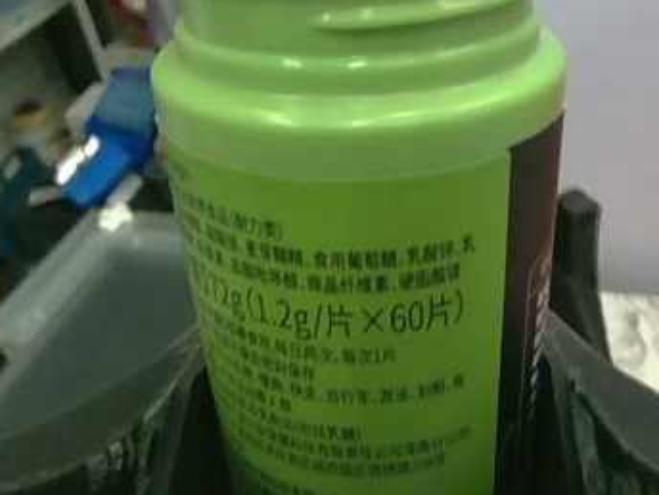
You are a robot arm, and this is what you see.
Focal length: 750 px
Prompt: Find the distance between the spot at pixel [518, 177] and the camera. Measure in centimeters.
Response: Around 7.9 centimeters.

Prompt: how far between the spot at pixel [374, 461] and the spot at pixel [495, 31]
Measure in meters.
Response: About 0.053 meters, straight-line.

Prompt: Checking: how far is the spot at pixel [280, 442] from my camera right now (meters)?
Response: 0.097 meters or so.

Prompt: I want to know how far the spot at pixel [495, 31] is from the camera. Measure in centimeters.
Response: I'd estimate 7.3 centimeters.

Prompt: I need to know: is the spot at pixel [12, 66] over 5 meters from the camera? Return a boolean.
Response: false

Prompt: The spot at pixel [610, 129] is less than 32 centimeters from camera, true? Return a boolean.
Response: false

